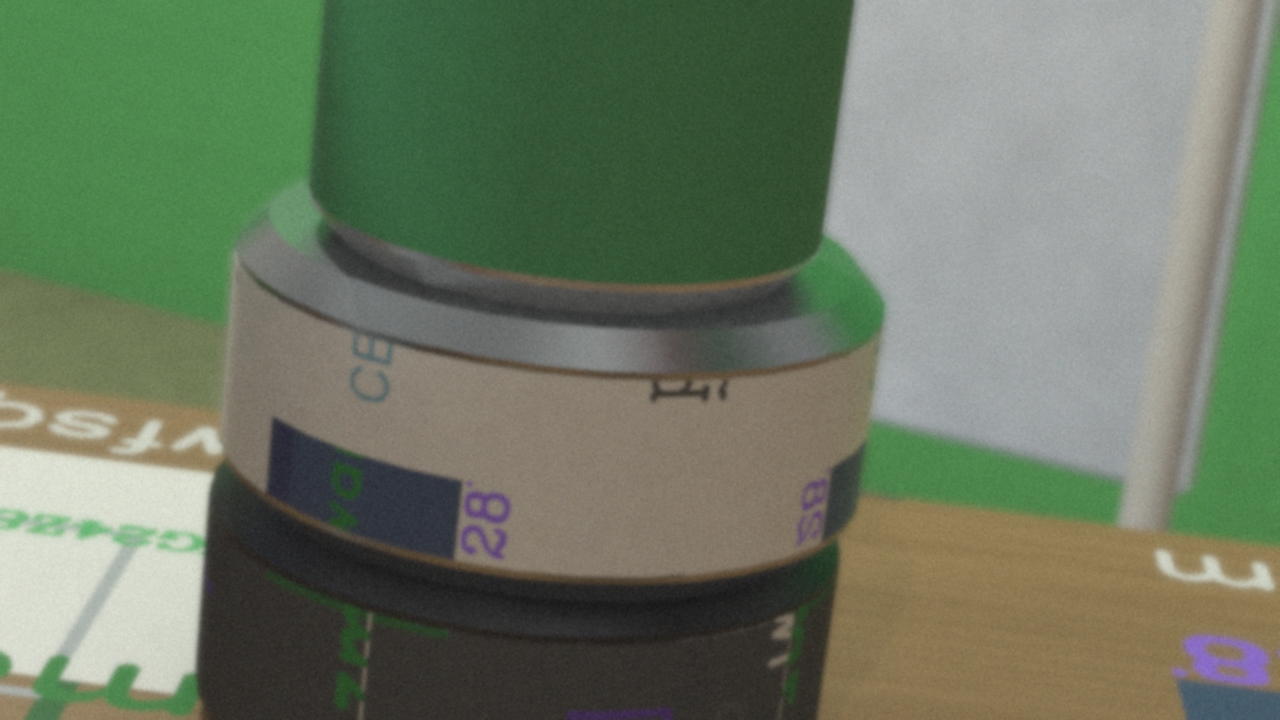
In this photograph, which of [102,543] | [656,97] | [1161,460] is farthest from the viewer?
[1161,460]

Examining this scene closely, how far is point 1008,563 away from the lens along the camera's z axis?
0.503 metres

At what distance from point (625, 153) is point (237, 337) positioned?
0.061 metres

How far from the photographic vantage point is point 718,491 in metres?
0.371

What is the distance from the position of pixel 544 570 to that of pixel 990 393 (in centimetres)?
136.6

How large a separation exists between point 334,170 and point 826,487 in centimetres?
7.3

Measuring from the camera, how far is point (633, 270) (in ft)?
1.194

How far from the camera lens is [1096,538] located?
0.519 m

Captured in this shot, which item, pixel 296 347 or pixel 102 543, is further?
pixel 102 543

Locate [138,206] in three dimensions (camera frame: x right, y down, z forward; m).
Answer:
(-0.573, -0.175, 3.512)

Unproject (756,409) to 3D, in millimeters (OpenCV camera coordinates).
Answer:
(14, 6, 371)

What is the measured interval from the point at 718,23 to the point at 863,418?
62mm

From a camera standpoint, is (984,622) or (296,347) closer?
(296,347)

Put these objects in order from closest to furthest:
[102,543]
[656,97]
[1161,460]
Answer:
[656,97], [102,543], [1161,460]

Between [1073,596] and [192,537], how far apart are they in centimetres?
14.0

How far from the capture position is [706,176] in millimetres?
363

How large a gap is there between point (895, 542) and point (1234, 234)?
3.858ft

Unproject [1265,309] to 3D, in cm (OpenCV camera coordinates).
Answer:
(61.1, -4.9, 300.5)

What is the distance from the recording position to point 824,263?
40.2 centimetres

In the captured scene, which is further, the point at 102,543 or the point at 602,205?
the point at 102,543

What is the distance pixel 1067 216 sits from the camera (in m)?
1.676

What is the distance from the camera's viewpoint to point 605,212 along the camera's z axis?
36.1 centimetres

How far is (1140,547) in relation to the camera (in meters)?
0.518
